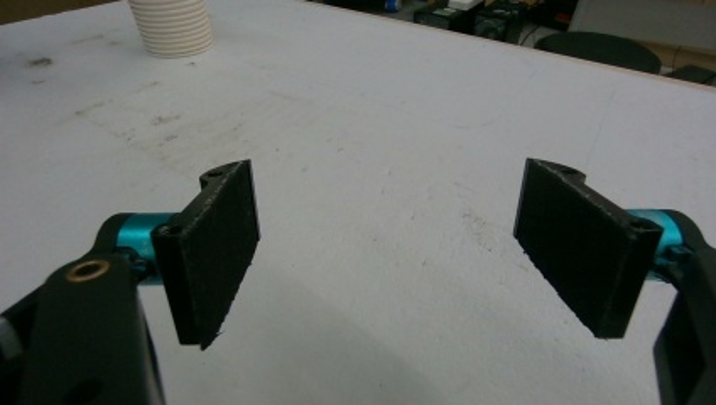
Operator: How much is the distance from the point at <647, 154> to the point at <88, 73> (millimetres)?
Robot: Close to 490 mm.
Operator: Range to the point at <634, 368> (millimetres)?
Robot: 147 mm.
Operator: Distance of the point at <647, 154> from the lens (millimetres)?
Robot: Roughly 259 mm from the viewpoint.
